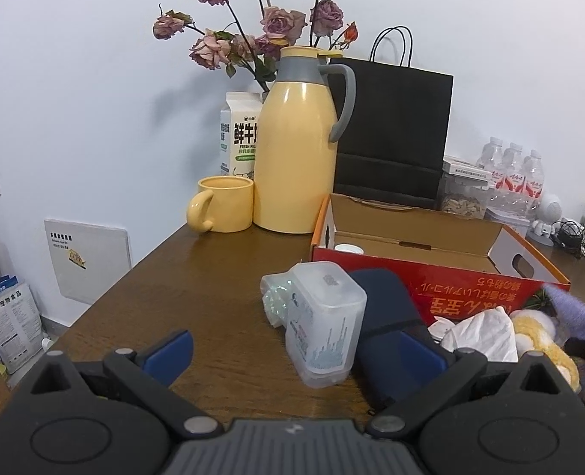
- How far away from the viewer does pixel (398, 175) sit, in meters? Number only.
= 0.620
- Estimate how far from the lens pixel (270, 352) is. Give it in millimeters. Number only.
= 272
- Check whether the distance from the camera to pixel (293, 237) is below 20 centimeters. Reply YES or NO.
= NO
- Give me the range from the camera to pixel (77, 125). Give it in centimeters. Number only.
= 79.6
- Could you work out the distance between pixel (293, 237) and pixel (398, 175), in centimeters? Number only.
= 26.6
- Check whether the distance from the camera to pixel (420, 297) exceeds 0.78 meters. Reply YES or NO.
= NO
